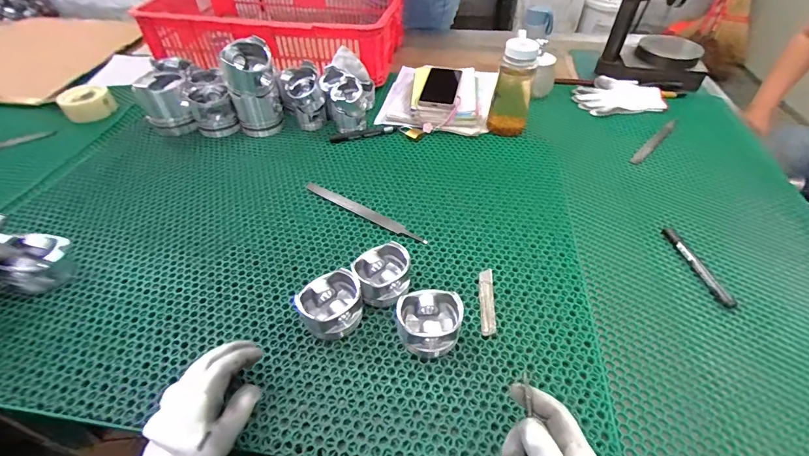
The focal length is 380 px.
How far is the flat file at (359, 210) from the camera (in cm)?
63.9
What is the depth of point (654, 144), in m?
0.80
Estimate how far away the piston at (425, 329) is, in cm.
46.4
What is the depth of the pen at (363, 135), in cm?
79.9
